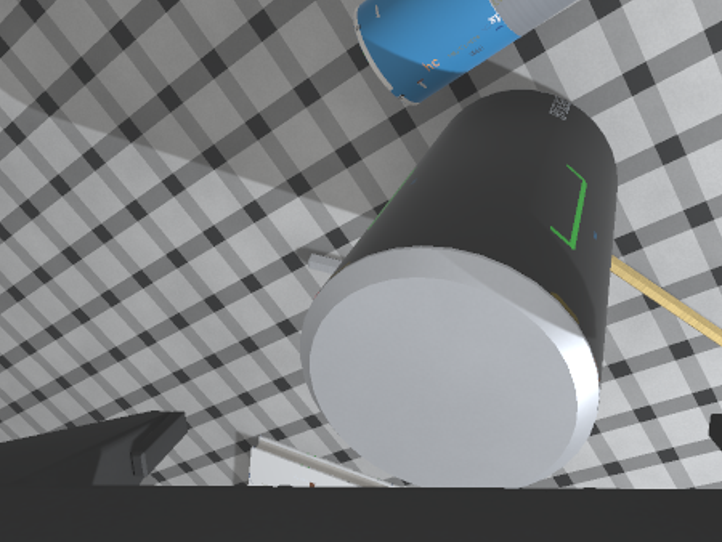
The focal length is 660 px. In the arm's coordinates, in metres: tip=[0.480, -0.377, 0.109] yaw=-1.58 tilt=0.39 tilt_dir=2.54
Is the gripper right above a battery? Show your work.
Battery: at (458, 16)
Going straight down, the gripper lands at: (461, 378)
Gap right in the image ≈ -0.020 m
Gap up in the image ≈ 0.053 m
Image right, in the arm's axes = (cos(yaw), sin(yaw)) = (cos(-1.58), sin(-1.58)) = (-0.009, -1.000)
Image up, in the arm's axes = (-sin(yaw), cos(yaw)) = (1.000, -0.009)
Move = gap right × image right + gap up × image up = -0.020 × (-0.009, -1.000) + 0.053 × (1.000, -0.009) = (0.053, 0.020) m
Target = tip + move = (0.480, -0.377) + (0.053, 0.020) = (0.533, -0.357) m
Distance to move = √(0.053² + 0.020²) = 0.057 m
Lined up (within 0.02 m)? 0.057 ≥ 0.02, so no
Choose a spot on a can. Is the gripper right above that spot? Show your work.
Can: at (475, 302)
Going straight down, the gripper lands at: (461, 378)
Gap right in the image ≈ 0.003 m
Gap up in the image ≈ 0.019 m
Image right, in the arm's axes = (cos(yaw), sin(yaw)) = (cos(-1.58), sin(-1.58)) = (-0.009, -1.000)
Image up, in the arm's axes = (-sin(yaw), cos(yaw)) = (1.000, -0.009)
Move = gap right × image right + gap up × image up = 0.003 × (-0.009, -1.000) + 0.019 × (1.000, -0.009) = (0.019, -0.003) m
Target = tip + move = (0.480, -0.377) + (0.019, -0.003) = (0.499, -0.380) m
Distance to move = √(0.019² + (-0.003)²) = 0.019 m
Lined up (within 0.02 m)? 0.019 < 0.02, so yes
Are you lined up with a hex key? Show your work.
Hex key: at (681, 310)
Going straight down, the gripper lands at: (461, 378)
Gap right in the image ≈ 0.057 m
Gap up in the image ≈ -0.048 m (measured parallel to the ground, though from here the point appears above the landing spot)
Image right, in the arm's axes = (cos(yaw), sin(yaw)) = (cos(-1.58), sin(-1.58)) = (-0.009, -1.000)
Image up, in the arm's axes = (-sin(yaw), cos(yaw)) = (1.000, -0.009)
Move = gap right × image right + gap up × image up = 0.057 × (-0.009, -1.000) + (-0.048) × (1.000, -0.009) = (-0.049, -0.057) m
Target = tip + move = (0.480, -0.377) + (-0.049, -0.057) = (0.431, -0.434) m
Distance to move = √((-0.049)² + (-0.057)²) = 0.075 m
Lined up (within 0.02 m)? 0.075 ≥ 0.02, so no
